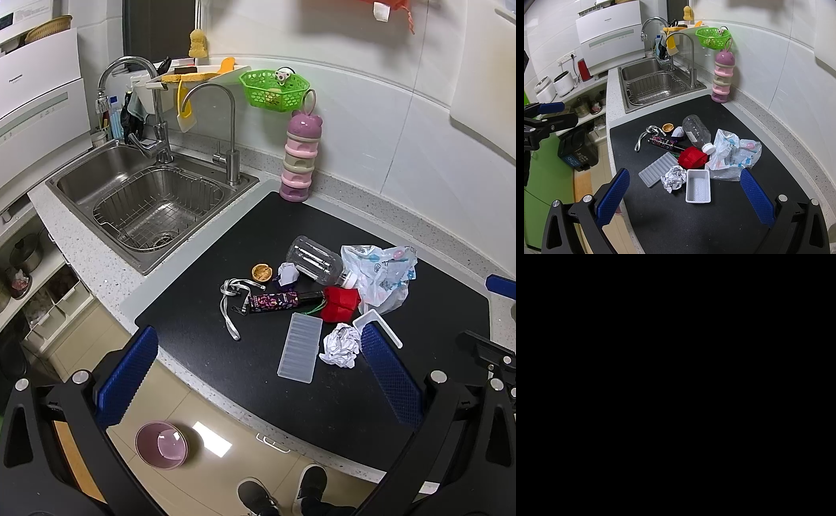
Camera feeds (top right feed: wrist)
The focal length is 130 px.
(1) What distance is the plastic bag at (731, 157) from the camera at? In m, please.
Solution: About 0.311 metres from the camera.
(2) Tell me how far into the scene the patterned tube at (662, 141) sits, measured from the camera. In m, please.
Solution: The depth is 0.381 metres.
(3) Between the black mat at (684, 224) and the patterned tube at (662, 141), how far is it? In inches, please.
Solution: About 9.2 inches.
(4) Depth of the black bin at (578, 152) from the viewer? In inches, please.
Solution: Somewhere near 40.9 inches.
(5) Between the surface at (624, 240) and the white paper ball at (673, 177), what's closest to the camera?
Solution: The white paper ball at (673, 177) sits closer.
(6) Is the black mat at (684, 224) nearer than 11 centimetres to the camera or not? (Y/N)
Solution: N
